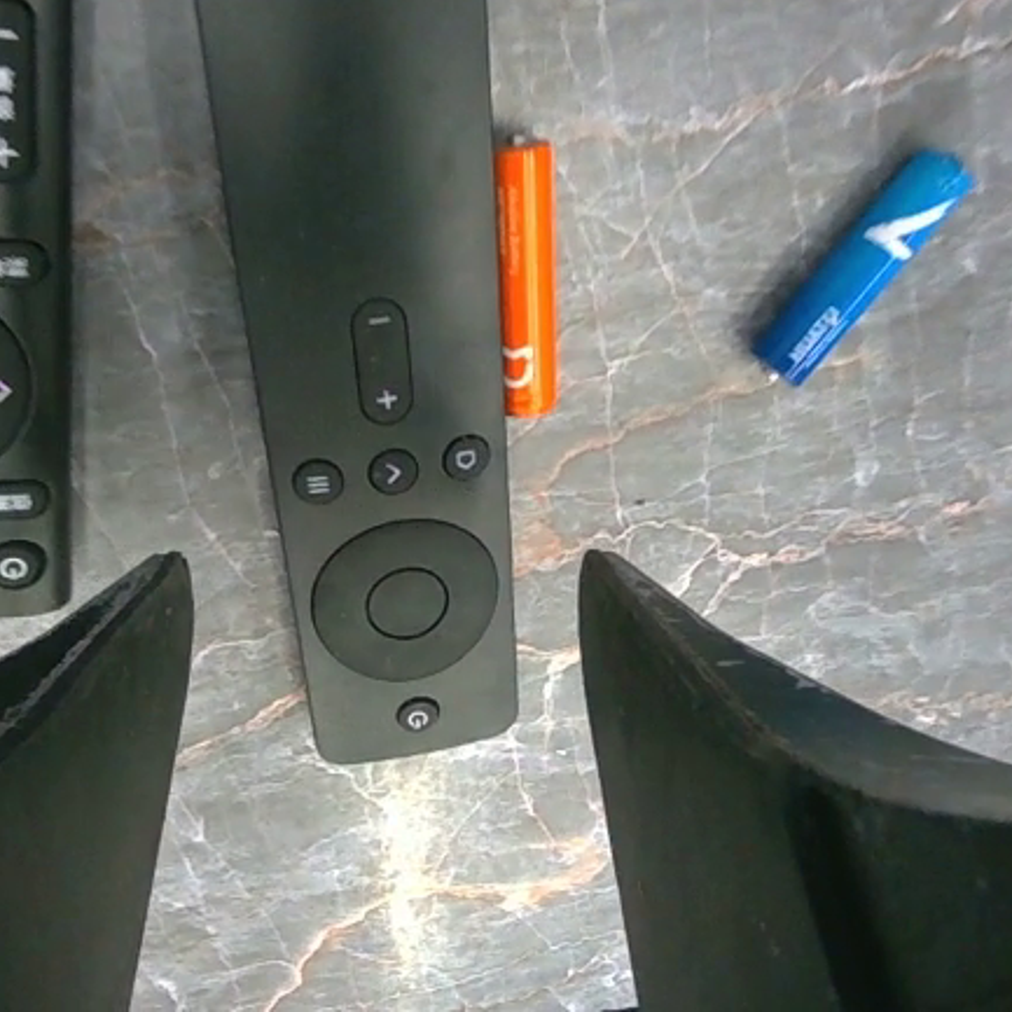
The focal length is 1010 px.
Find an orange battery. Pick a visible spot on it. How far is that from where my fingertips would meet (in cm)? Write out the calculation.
Where the fingertips would meet: pixel (381, 581), depth ~ 14.9 cm
Orange battery: pixel (524, 276), depth ~ 15.4 cm
Forward = object depth - fingertip depth = 15.4 - 14.9 = 0.5 cm
Right of the fingertips ~ 2.2 cm
Down from the fingertips ~ -4.6 cm
Straight-line distance = sqrt(forward**2 + right**2 + down**2) = sqrt(0.5**2 + 2.2**2 + (-4.6)**2) = 5.1 cm
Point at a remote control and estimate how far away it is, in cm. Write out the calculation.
Position in the image: (370, 312)
Opposite edges: (246, 329), (497, 298)
Span in pixels = sqrt((497 - 246)**2 + (329 - 298)**2) = 253 px
Real span ~ 3.7 cm
Distance from the camera = focal length * real span / span in pixels = 1010 * 3.7 / 253 = 14.8 cm
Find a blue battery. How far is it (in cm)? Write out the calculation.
Position in the image: (861, 265)
Opposite edges: (775, 369), (954, 156)
Span in pixels = sqrt((954 - 775)**2 + (369 - 156)**2) = 278 px
Real span ~ 4.2 cm
Distance from the camera = focal length * real span / span in pixels = 1010 * 4.2 / 278 = 15.3 cm
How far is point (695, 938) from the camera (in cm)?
9.1
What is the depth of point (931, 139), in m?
0.165
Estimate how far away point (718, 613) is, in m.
0.200
